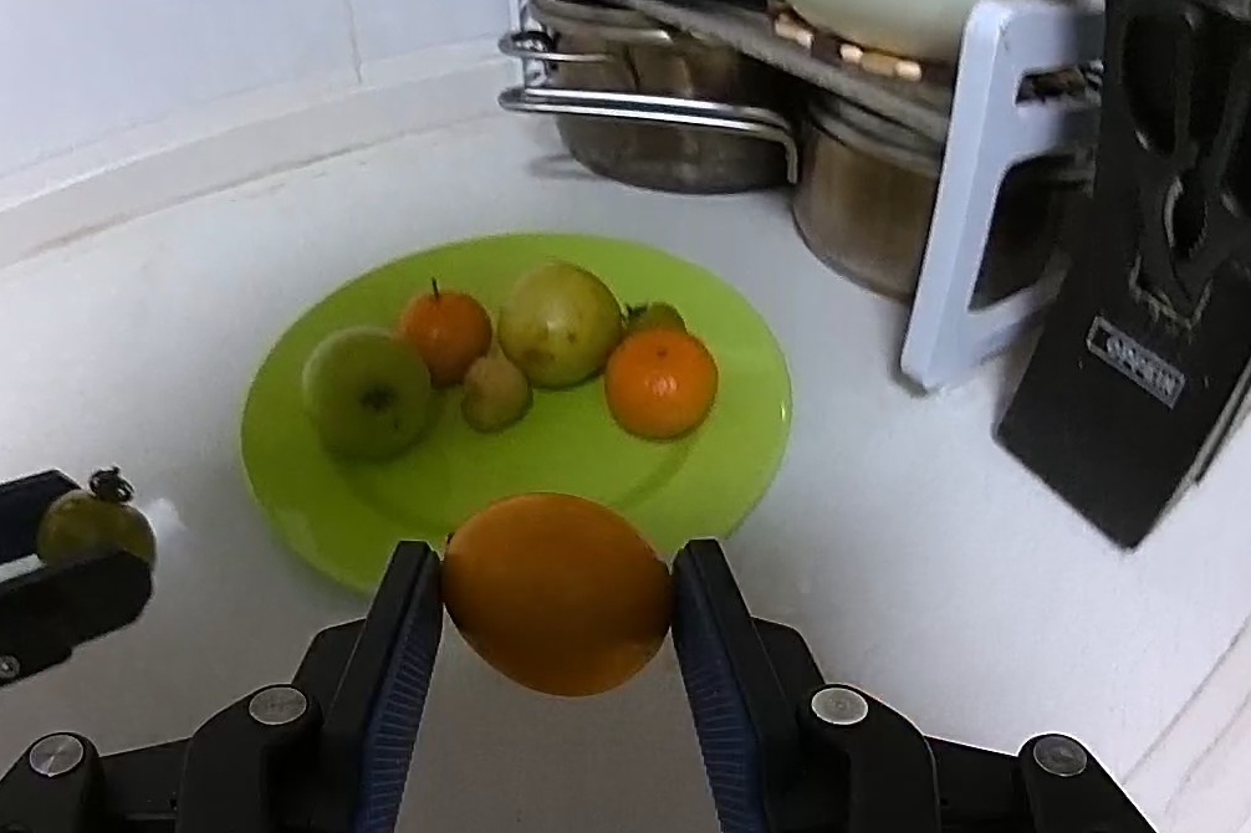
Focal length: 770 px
For which would a laser rangefinder at the camera measure a shorter light flight time: the green fruit @ (368, 388) or the smooth orange oval fruit @ (555, 589)? Answer: The smooth orange oval fruit
Which way should the green fruit @ (368, 388) slide to reach the farther side edge of the photo, right or left? Answer: Right
If a flash went off at the camera, which object would its light reach last, the smooth orange oval fruit @ (555, 589) or the green fruit @ (368, 388)? Answer: The green fruit
